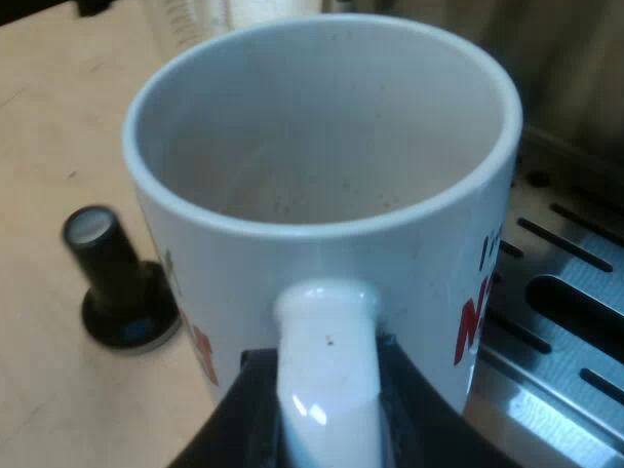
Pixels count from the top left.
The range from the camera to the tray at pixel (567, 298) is 24.9cm.
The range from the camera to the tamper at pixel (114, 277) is 28.4cm.
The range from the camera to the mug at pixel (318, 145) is 18.2cm.
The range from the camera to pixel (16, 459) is 27.8cm.
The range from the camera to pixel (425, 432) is 7.7cm.
